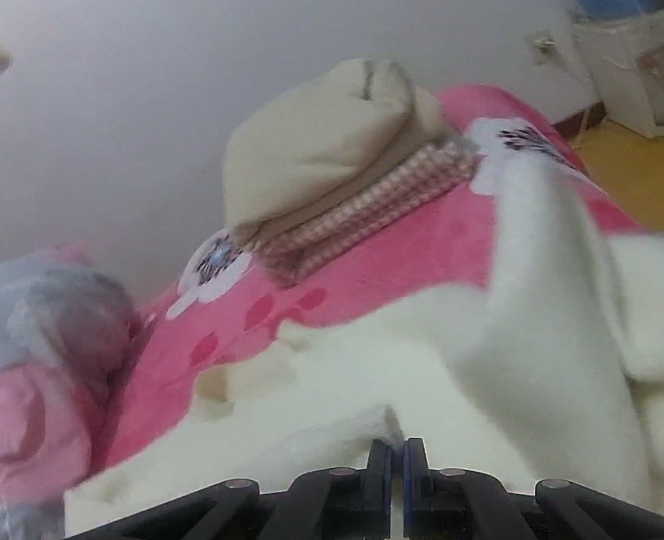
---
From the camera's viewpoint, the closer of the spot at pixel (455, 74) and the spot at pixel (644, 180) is the spot at pixel (644, 180).
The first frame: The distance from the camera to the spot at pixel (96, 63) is 1.237 m.
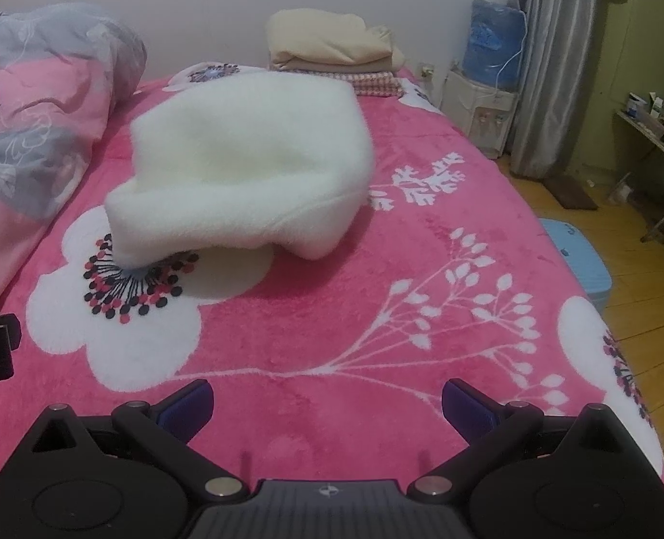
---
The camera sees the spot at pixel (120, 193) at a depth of 0.279 m.
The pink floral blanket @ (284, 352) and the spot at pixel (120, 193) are 0.207 m apart.
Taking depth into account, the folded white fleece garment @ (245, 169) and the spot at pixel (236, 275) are 0.089 m apart.
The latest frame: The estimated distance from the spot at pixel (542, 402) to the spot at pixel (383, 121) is 0.452 m.
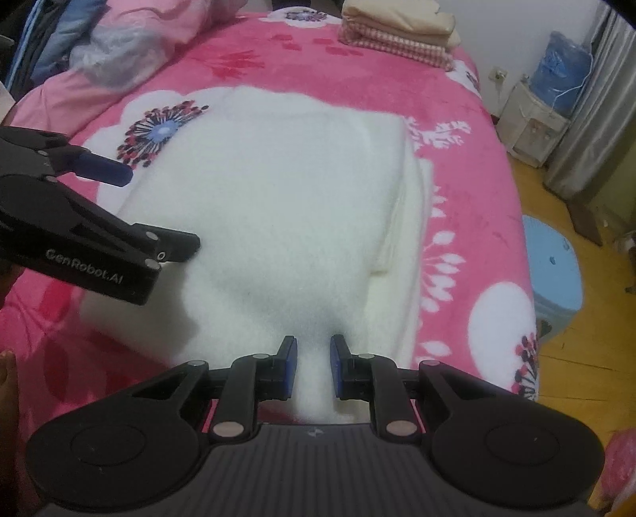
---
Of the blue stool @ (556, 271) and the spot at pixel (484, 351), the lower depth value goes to the spot at pixel (484, 351).
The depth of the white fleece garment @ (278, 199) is 0.183 m.
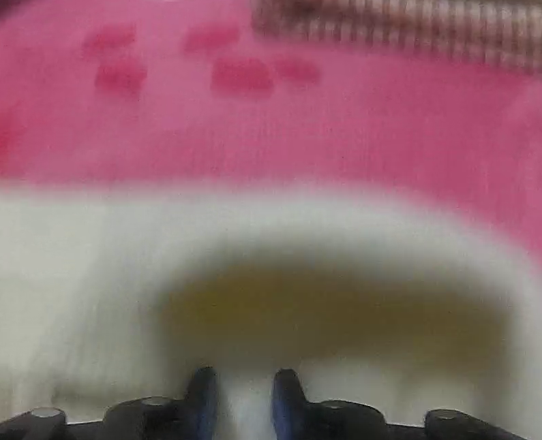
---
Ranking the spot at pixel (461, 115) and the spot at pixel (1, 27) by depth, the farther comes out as the spot at pixel (1, 27).
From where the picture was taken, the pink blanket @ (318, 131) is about 0.280 m away.
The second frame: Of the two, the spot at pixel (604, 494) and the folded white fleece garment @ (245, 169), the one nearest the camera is the spot at pixel (604, 494).
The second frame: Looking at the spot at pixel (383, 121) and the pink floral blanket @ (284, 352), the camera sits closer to the pink floral blanket @ (284, 352).
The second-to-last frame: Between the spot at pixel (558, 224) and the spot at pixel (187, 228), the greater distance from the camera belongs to the spot at pixel (558, 224).
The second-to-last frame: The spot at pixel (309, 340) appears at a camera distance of 0.153 m.
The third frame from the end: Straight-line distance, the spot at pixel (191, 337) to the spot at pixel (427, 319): 0.181 m.
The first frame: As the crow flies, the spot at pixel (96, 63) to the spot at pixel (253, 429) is 1.350 m.
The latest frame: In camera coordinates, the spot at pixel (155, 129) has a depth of 0.293 m.
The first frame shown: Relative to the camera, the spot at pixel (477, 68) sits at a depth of 1.273 m.
